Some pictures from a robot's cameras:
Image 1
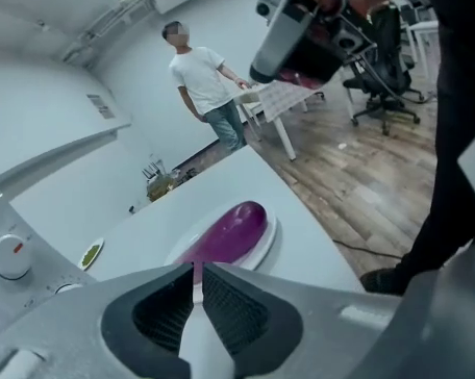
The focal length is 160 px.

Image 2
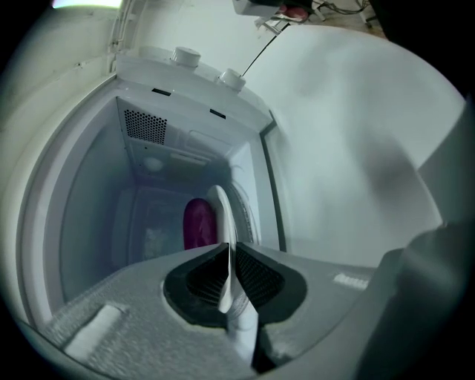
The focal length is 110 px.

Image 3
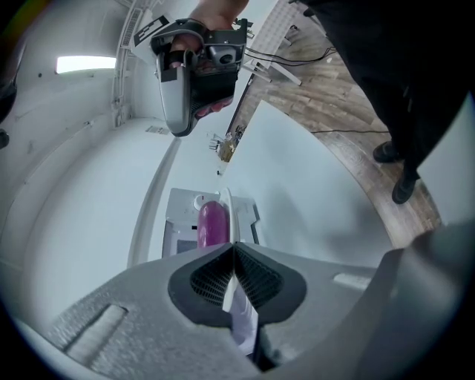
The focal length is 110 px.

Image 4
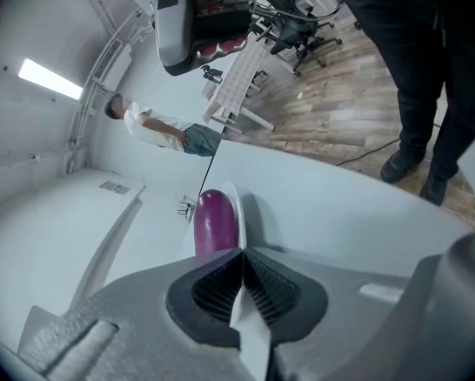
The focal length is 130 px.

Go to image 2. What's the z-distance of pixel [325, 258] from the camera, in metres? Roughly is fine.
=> approximately 0.1 m
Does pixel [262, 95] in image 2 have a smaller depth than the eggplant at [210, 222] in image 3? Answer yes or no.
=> no
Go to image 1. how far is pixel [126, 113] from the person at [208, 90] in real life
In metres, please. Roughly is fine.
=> approximately 2.5 m
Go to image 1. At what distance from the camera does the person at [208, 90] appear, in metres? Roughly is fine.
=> approximately 1.2 m
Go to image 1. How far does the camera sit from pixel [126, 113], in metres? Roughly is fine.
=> approximately 2.5 m
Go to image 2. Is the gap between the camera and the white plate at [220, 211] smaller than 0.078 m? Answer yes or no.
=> no
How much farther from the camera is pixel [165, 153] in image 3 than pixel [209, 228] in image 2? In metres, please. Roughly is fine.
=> 1.7 m
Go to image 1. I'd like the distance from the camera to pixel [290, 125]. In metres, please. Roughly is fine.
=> approximately 2.3 m
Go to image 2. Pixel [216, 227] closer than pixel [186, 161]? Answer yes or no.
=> yes
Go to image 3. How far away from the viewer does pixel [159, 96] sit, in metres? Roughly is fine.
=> approximately 2.1 m
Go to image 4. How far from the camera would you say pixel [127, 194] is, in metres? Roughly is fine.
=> approximately 2.1 m
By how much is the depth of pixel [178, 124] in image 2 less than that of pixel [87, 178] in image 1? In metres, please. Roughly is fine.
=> 1.1 m
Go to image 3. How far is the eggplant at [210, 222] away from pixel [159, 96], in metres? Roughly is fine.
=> approximately 3.7 m
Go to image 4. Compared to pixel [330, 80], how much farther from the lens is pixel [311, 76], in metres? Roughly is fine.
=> approximately 0.2 m
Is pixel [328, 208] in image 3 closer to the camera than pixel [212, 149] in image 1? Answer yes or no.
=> yes
